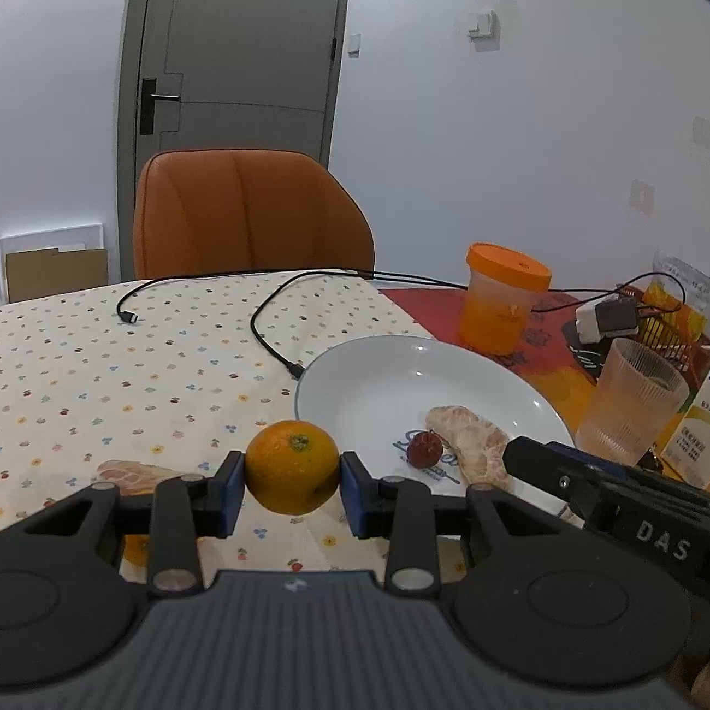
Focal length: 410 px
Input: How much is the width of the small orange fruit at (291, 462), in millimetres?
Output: 30
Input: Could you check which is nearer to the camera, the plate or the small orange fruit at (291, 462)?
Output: small orange fruit
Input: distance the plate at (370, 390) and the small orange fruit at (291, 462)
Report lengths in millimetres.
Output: 200
